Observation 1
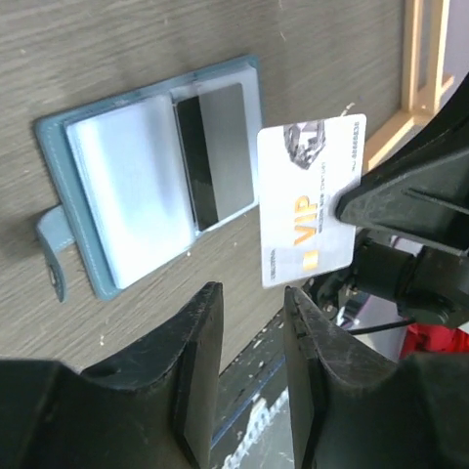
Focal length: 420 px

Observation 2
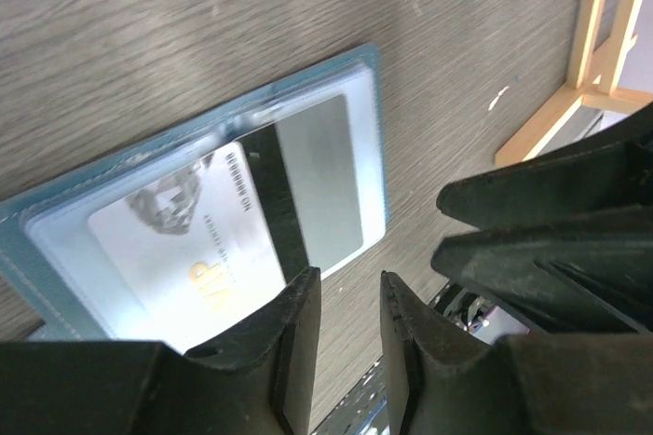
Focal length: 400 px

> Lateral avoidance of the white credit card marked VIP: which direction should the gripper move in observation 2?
right
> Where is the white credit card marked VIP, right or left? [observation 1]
right
